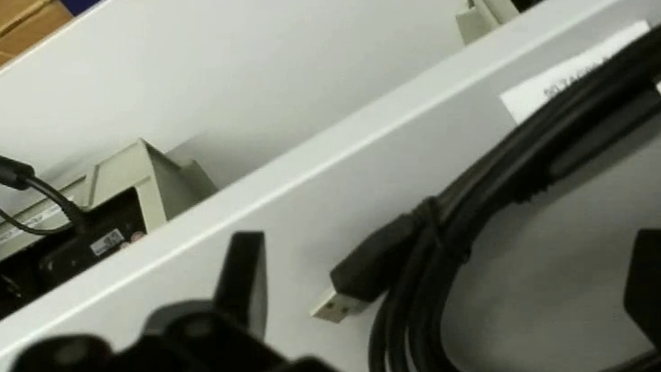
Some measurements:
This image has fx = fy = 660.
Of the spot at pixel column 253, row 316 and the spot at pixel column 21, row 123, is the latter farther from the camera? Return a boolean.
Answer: True
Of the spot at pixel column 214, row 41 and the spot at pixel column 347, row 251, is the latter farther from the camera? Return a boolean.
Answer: False
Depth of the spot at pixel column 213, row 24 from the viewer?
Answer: 0.512 metres or so.
